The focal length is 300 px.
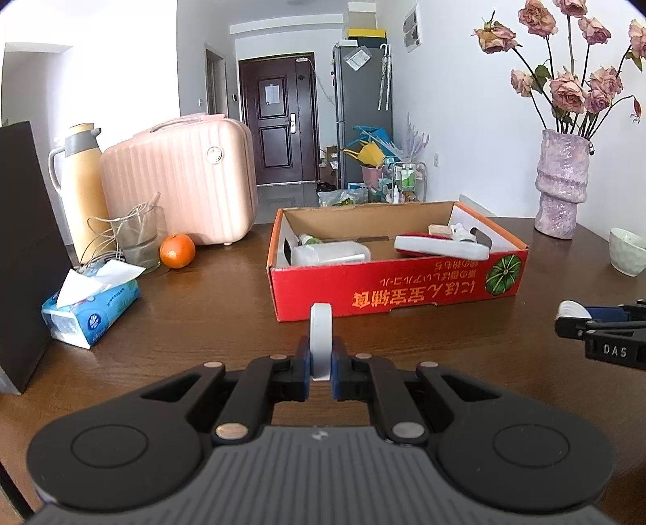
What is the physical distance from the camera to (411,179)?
1890 mm

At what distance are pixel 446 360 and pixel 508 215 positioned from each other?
42.02 inches

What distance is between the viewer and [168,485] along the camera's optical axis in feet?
0.126

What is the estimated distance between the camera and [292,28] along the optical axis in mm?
3438

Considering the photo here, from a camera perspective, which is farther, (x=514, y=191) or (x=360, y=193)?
(x=360, y=193)

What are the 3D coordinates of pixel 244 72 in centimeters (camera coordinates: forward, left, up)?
(386.3, 119.5, 306.3)

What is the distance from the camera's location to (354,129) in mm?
2548

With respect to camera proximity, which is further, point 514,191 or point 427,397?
point 514,191

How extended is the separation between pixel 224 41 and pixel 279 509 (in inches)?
186.42

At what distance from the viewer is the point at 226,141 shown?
0.459 meters

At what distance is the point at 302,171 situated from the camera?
465.3 cm

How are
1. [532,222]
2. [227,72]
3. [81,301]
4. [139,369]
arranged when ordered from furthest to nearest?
[227,72] → [532,222] → [81,301] → [139,369]

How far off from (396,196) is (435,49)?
1.083 m

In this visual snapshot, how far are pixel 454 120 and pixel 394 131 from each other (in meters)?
1.390

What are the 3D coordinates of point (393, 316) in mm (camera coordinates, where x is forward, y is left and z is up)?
(341, -84, -54)

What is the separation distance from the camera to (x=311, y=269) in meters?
0.309

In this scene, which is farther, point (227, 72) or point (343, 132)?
point (227, 72)

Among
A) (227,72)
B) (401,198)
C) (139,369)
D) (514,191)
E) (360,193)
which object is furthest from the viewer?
(227,72)

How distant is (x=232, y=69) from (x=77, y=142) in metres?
4.233

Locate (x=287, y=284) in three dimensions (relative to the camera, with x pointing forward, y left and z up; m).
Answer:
(0.315, 0.035, -0.015)

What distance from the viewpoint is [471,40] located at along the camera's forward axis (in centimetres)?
102.2

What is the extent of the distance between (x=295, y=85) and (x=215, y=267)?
452.0cm

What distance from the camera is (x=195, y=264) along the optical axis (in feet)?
1.612
